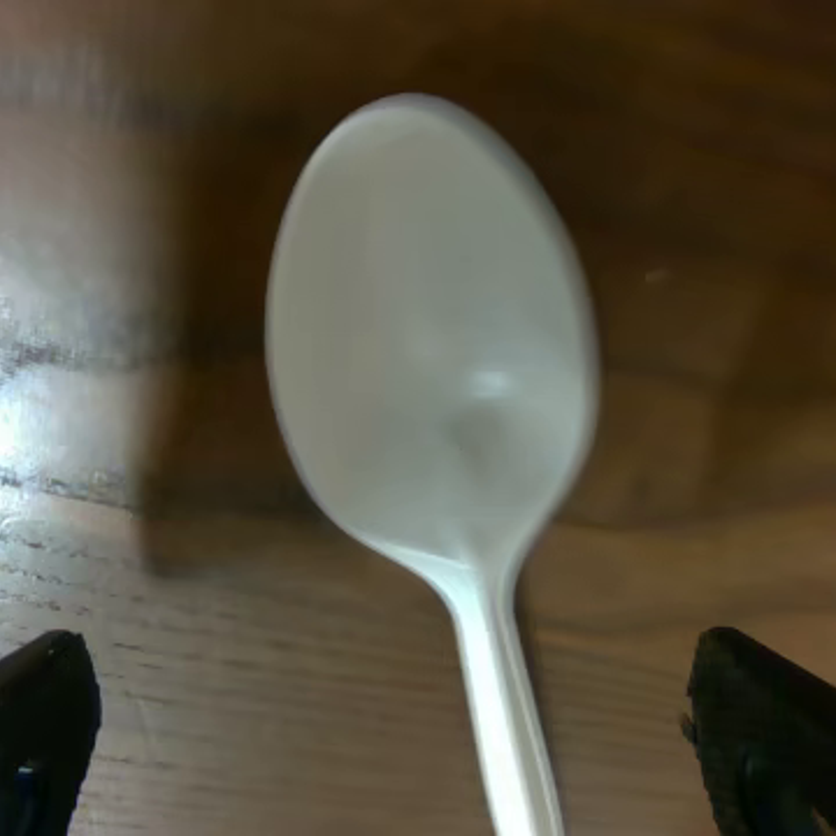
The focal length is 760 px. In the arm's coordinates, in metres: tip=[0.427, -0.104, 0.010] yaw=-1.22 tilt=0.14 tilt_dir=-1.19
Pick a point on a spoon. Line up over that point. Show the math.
Spoon: at (428, 323)
Going straight down, the gripper lands at: (358, 589)
Error right in the picture: about 0.009 m
Error up in the picture: about 0.043 m
Picture right, in the arm's axes = (cos(yaw), sin(yaw)) = (cos(-1.22), sin(-1.22)) = (0.344, -0.939)
Picture up, in the arm's axes = (-sin(yaw), cos(yaw)) = (0.939, 0.344)
Move = error right * picture right + error up * picture up = 0.009 * (0.344, -0.939) + 0.043 * (0.939, 0.344) = (0.043, 0.006) m
New position = tip + move = (0.427, -0.104) + (0.043, 0.006) = (0.470, -0.098) m
Length of the move = sqrt(0.043^2 + 0.006^2) = 0.043 m
Lined up already (within 0.02 m)? 0.043 >= 0.02, so no
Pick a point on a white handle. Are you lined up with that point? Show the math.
White handle: at (502, 697)
Going straight down, the gripper lands at: (358, 589)
Error right in the picture: about 0.024 m
Error up in the picture: about -0.022 m
Picture right, in the arm's axes = (cos(yaw), sin(yaw)) = (cos(-1.22), sin(-1.22)) = (0.344, -0.939)
Picture up, in the arm's axes = (-sin(yaw), cos(yaw)) = (0.939, 0.344)
Move = error right * picture right + error up * picture up = 0.024 * (0.344, -0.939) + (-0.022) * (0.939, 0.344) = (-0.012, -0.030) m
New position = tip + move = (0.427, -0.104) + (-0.012, -0.030) = (0.415, -0.134) m
Length of the move = sqrt((-0.012)^2 + (-0.030)^2) = 0.032 m
Lined up (within 0.02 m)? 0.032 >= 0.02, so no
